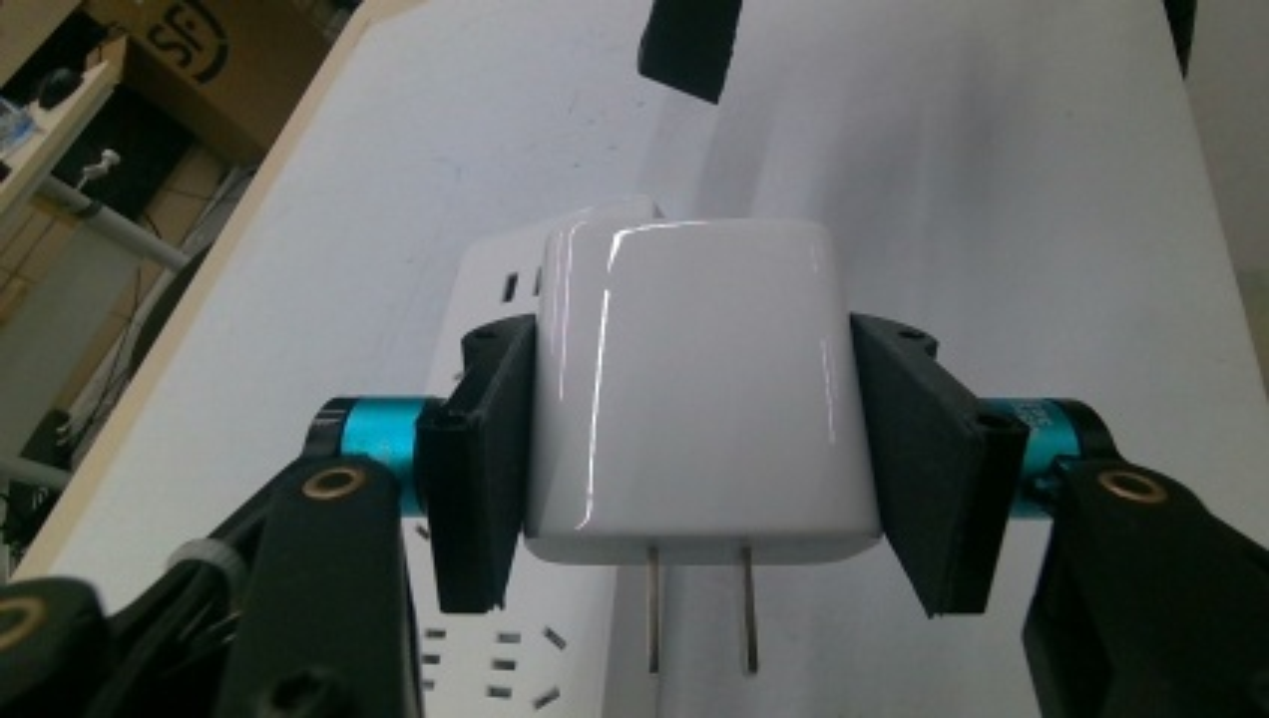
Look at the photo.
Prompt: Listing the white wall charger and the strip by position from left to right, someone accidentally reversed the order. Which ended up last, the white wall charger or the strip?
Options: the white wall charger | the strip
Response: the strip

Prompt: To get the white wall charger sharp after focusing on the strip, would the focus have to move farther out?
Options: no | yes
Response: no

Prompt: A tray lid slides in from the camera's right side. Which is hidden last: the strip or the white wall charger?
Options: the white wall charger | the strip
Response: the strip

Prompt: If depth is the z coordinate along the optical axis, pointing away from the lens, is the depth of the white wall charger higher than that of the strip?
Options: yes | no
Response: no

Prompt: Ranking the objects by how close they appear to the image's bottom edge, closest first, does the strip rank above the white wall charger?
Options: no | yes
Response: yes

